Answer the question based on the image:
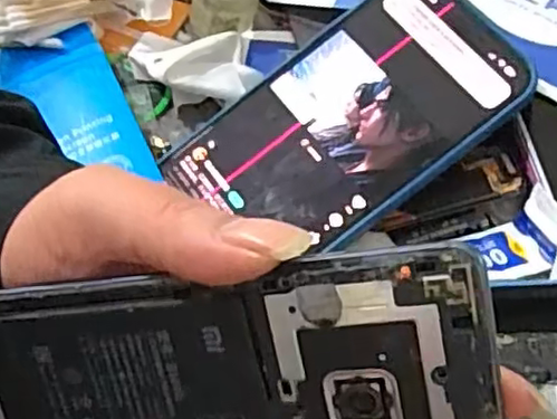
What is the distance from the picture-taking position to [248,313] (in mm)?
182

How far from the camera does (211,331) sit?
7.25 inches

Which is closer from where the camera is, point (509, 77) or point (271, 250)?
point (271, 250)

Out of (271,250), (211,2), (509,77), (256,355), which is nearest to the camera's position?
(271,250)

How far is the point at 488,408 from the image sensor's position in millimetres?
175

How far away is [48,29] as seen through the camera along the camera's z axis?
34.8 centimetres

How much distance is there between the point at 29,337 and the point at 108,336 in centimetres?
2.5

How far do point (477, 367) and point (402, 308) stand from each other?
0.022 metres

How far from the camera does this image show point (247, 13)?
0.353m

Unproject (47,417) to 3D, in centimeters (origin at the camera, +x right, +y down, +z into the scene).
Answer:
(-6.8, 6.1, 20.6)

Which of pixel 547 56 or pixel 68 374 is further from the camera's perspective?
pixel 547 56

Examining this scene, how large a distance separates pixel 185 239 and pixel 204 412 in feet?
0.171

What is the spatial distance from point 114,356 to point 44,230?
0.039 meters

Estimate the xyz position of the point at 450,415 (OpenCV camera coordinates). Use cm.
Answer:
(4.1, 5.0, 17.7)

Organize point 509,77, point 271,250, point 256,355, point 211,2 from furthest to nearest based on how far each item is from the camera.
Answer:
point 211,2 → point 509,77 → point 256,355 → point 271,250

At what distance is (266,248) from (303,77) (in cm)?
17.1

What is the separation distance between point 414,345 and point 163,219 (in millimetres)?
67

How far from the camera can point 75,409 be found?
0.202 m

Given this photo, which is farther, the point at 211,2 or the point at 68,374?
the point at 211,2

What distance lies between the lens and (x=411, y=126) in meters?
0.304

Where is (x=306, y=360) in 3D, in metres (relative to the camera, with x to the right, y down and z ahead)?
(0.007, 0.038, 0.181)

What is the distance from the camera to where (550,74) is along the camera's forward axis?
31.3cm

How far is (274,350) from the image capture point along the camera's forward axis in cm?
18.3
